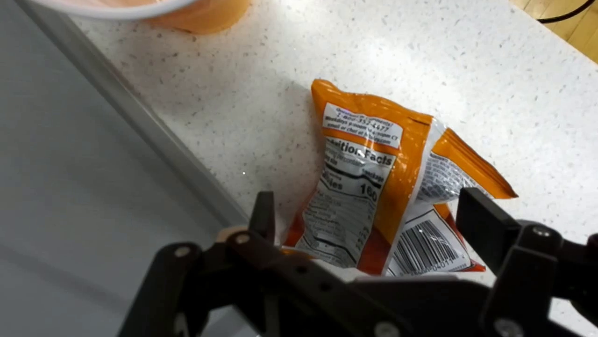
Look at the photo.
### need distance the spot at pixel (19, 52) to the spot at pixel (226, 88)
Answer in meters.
0.119

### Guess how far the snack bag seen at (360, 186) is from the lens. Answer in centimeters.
17.3

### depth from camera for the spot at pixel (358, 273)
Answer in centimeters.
23.3

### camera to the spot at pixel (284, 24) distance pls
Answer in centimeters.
20.5

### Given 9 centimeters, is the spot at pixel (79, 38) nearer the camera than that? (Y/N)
N

